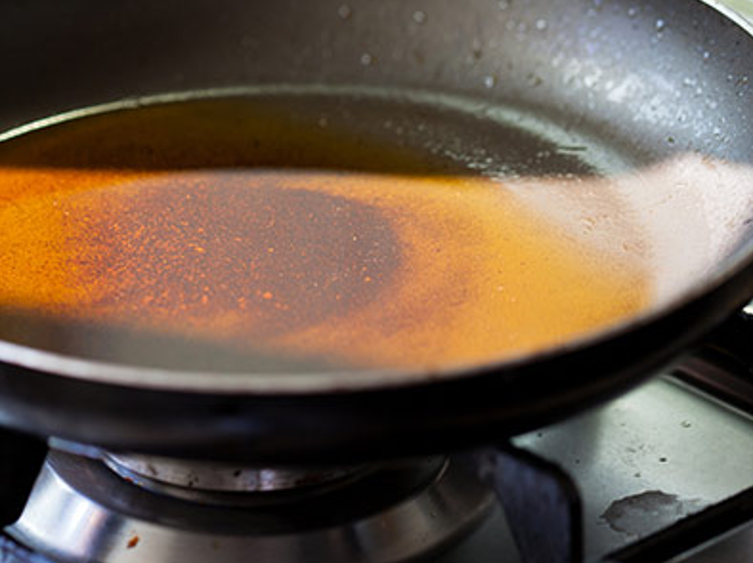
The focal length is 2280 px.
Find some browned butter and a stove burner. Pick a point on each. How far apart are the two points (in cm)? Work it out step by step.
Browned butter: pixel (262, 239), depth ≈ 58.0 cm
Stove burner: pixel (222, 478), depth ≈ 53.2 cm
Offset in the image plane ≈ 5.6 cm
Depth offset = 58.0 - 53.2 = 4.8 cm
Distance = √(offset in the image plane² + depth offset²) = √(5.6² + 4.8²) = 7.4 cm
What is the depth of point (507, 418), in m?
0.453
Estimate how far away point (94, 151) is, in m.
0.628
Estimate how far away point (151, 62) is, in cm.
66.3
